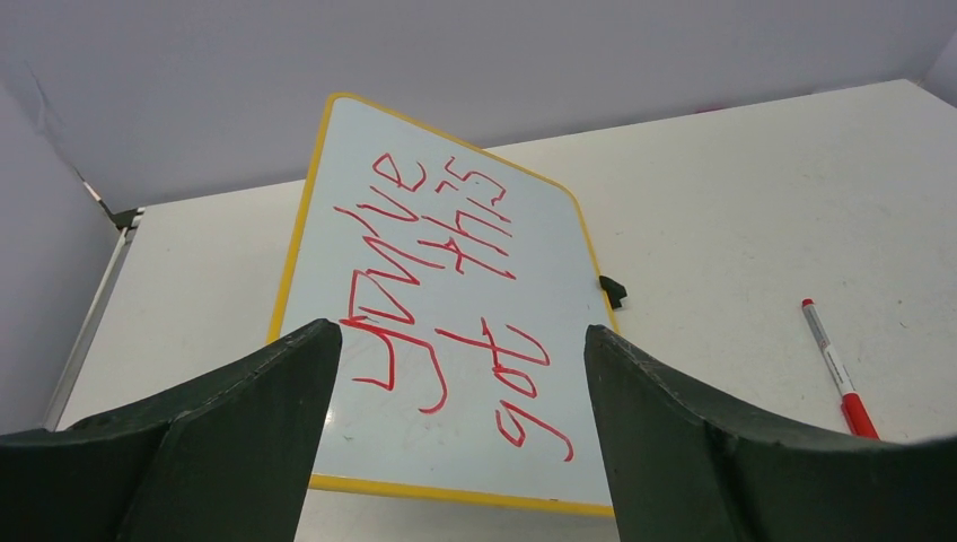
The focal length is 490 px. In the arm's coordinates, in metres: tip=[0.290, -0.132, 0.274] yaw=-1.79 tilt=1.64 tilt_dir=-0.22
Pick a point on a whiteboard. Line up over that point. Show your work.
Whiteboard: pixel (440, 260)
Where the gripper would land: (480, 505)
Error right in the picture ≈ -0.031 m
Error up in the picture ≈ 0.172 m
Picture right, in the arm's axes = (cos(yaw), sin(yaw)) = (cos(-1.79), sin(-1.79)) = (-0.217, -0.976)
Picture up, in the arm's axes = (-sin(yaw), cos(yaw)) = (0.976, -0.217)
Move = error right × picture right + error up × picture up = -0.031 × (-0.217, -0.976) + 0.172 × (0.976, -0.217) = (0.175, -0.007) m
New position = tip + move = (0.290, -0.132) + (0.175, -0.007) = (0.465, -0.139) m
Distance to move = √(0.175² + (-0.007)²) = 0.175 m
Lined up before moving (within 0.02 m)? 0.175 ≥ 0.02, so no
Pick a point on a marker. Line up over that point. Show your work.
Marker: pixel (852, 405)
Where the gripper would land: (480, 505)
Error right in the picture ≈ 0.294 m
Error up in the picture ≈ 0.105 m
Picture right, in the arm's axes = (cos(yaw), sin(yaw)) = (cos(-1.79), sin(-1.79)) = (-0.217, -0.976)
Picture up, in the arm's axes = (-sin(yaw), cos(yaw)) = (0.976, -0.217)
Move = error right × picture right + error up × picture up = 0.294 × (-0.217, -0.976) + 0.105 × (0.976, -0.217) = (0.039, -0.310) m
New position = tip + move = (0.290, -0.132) + (0.039, -0.310) = (0.329, -0.442) m
Distance to move = √(0.039² + (-0.310)²) = 0.312 m
Lined up before moving (within 0.02 m)? 0.312 ≥ 0.02, so no
